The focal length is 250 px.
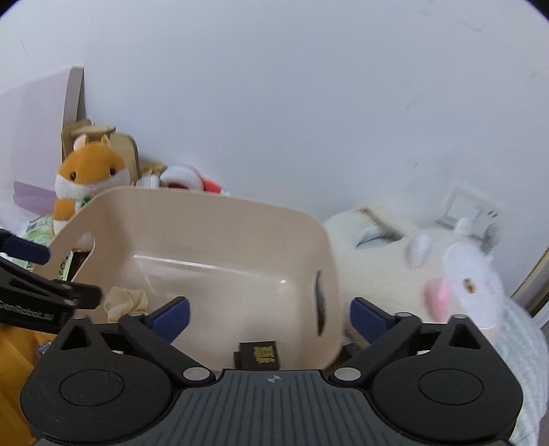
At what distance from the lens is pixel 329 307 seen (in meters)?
0.23

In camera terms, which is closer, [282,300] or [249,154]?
[282,300]

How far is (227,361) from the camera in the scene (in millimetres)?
266

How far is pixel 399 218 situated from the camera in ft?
1.15

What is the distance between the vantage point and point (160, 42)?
0.32 metres

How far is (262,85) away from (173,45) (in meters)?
0.18

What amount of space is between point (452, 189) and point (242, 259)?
38.7 centimetres

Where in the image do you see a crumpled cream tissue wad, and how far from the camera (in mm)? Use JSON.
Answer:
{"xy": [125, 302], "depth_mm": 261}

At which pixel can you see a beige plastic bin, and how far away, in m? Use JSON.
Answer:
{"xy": [192, 213], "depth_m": 0.317}

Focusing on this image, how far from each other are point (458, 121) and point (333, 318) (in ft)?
1.23

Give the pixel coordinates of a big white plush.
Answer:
(445, 274)

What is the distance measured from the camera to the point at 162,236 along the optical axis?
339mm

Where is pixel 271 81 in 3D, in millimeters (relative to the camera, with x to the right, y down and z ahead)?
(-3, -246, 346)

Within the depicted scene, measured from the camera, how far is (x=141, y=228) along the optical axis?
331 millimetres

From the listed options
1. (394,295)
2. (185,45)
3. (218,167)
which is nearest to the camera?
(394,295)

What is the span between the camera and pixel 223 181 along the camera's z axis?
472 millimetres

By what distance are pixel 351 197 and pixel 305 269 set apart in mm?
190

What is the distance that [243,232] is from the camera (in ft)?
1.08

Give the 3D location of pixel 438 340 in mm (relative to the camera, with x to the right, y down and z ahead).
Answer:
(53, 32, 65)
